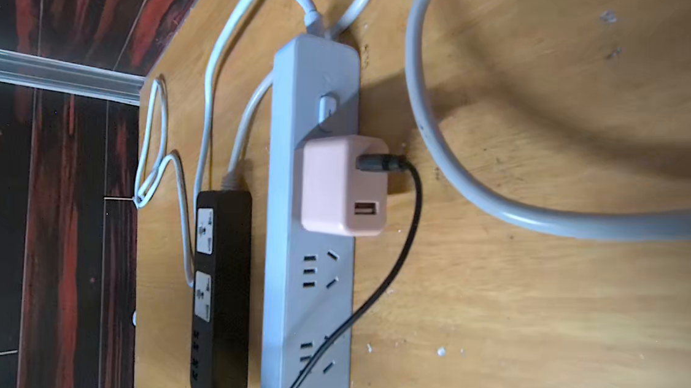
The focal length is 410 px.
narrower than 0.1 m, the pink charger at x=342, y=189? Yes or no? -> yes
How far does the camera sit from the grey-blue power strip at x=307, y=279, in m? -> approx. 0.205 m
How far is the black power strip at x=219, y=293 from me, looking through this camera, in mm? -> approx. 318 mm
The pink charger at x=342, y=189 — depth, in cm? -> approx. 17.3 cm
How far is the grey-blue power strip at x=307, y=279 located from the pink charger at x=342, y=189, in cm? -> approx. 5.5 cm
